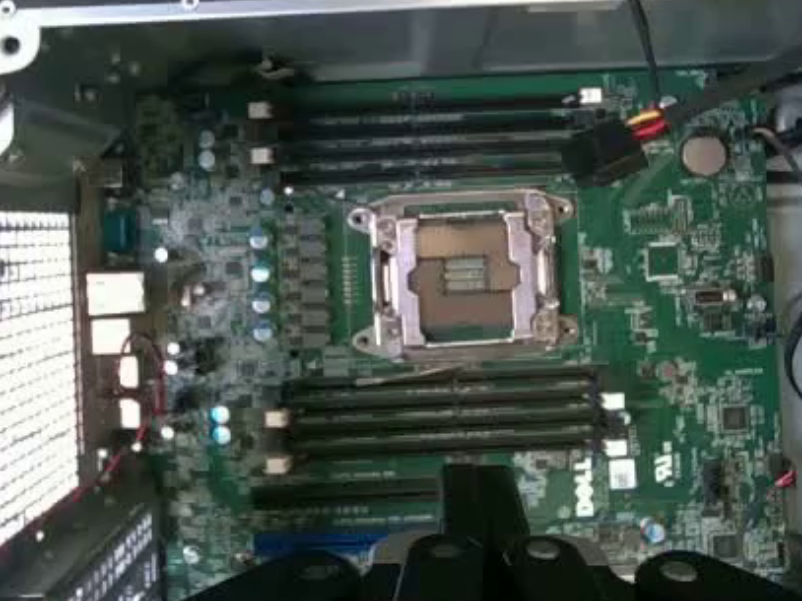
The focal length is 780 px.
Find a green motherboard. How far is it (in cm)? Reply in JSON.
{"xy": [401, 296], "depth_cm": 35.4}
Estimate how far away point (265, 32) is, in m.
0.275
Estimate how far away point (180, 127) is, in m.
0.362
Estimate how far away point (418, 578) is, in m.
0.099
